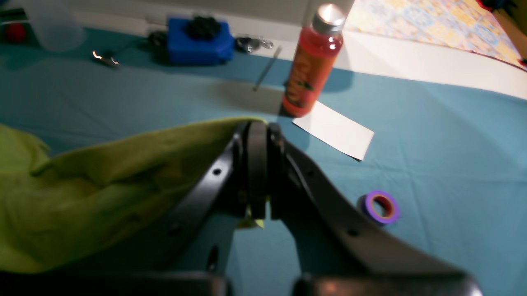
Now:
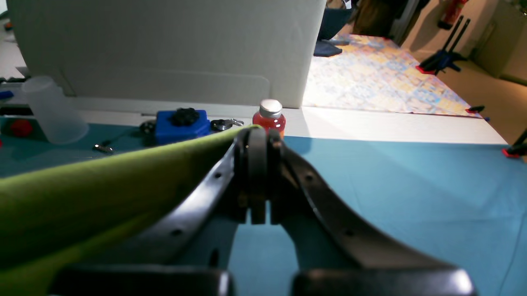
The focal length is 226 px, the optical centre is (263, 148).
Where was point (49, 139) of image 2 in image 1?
[43, 45]
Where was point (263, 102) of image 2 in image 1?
[320, 9]
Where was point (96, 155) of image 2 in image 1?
[98, 69]
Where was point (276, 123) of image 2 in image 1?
[331, 43]
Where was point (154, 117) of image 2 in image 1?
[165, 27]
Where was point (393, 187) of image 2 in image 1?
[440, 137]
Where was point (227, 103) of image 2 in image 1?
[253, 16]
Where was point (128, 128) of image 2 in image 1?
[135, 38]
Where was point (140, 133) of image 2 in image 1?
[149, 46]
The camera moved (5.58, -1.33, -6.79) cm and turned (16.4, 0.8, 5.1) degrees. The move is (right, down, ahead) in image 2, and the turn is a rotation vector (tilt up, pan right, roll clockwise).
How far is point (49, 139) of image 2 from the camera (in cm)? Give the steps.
Match in image 1: (43, 45)
Lens distortion: small
Without the rotation = (43, 45) rotated by (-16.4, -0.8, -5.1) degrees = (48, 133)
Parallax in y = 133 − 139 = -6 px, too small to triangulate
Depth by eye ≈ 50.6 cm
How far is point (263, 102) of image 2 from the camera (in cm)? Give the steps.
Match in image 1: (320, 9)
Lens distortion: small
Without the rotation = (320, 9) rotated by (-16.4, -0.8, -5.1) degrees = (302, 83)
Parallax in x = 302 − 263 = 39 px
Pixels from centre = 302 − 263 = 39 px
Depth = (focal length × move right − pixels from centre × move ahead) / parallax = (226 × 5.58 − 39 × (-6.79)) / 39 = (1261.08 − (-264.81)) / 39 = 1525.89 / 39 = 39.1 cm
